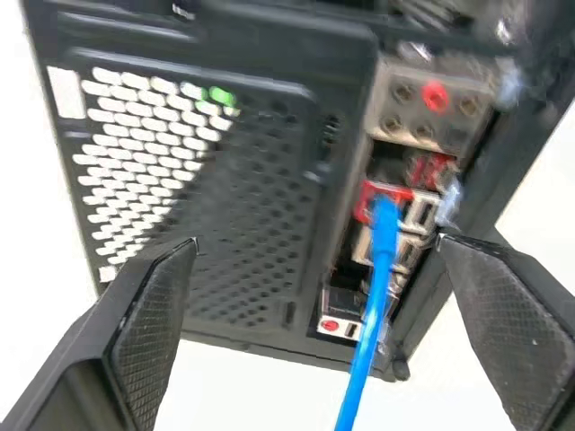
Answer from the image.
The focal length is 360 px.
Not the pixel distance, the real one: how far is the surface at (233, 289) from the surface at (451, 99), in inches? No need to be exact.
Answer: ~5 inches
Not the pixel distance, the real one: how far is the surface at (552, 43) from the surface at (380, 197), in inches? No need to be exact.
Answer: ~3 inches
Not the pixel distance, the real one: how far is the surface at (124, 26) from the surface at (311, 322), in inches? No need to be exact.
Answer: ~7 inches
